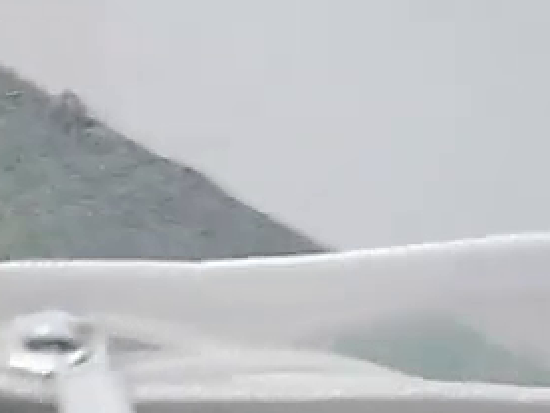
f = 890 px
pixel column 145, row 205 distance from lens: 20.0 inches.
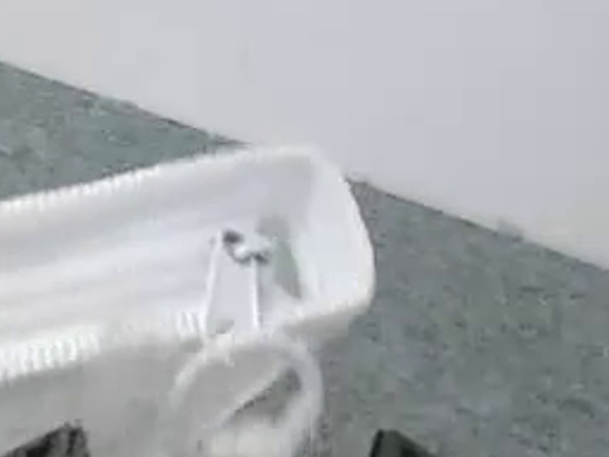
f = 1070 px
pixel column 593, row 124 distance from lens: 18.4 inches.
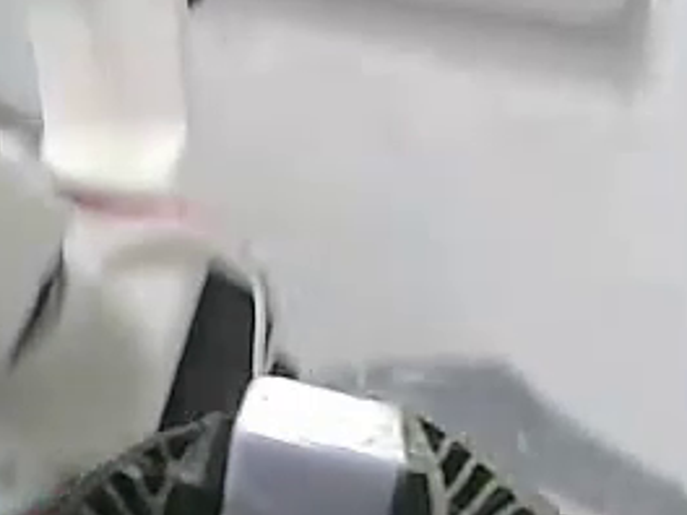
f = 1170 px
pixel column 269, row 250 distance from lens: 39.9 inches.
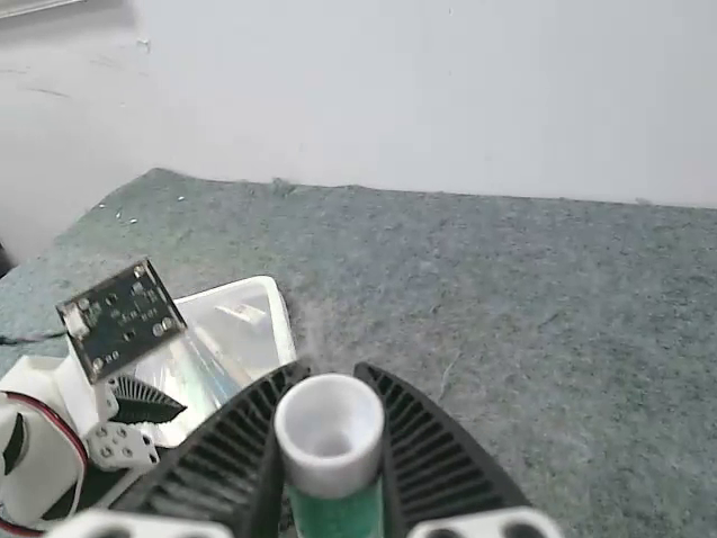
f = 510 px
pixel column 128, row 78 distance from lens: 25.5 inches.
